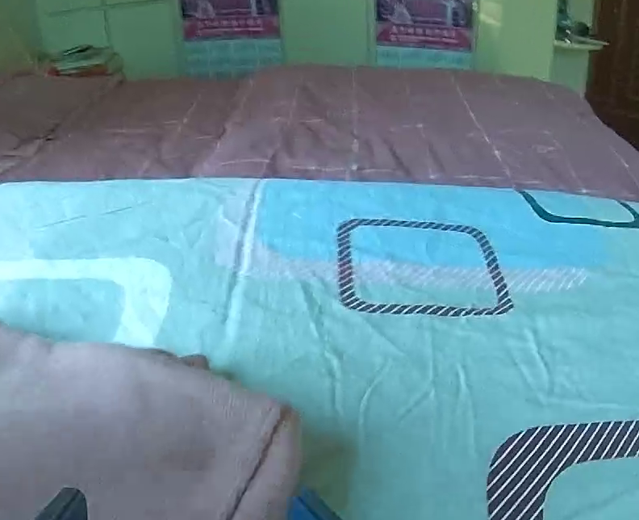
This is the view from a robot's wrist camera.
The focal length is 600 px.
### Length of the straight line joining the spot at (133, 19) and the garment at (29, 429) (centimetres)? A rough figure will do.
about 235 cm

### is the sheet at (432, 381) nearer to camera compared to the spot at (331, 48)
yes

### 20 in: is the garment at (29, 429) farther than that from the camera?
no

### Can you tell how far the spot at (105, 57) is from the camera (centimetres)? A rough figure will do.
about 221 cm

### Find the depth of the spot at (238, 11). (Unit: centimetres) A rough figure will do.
about 222 cm

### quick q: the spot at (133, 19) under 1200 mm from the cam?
no

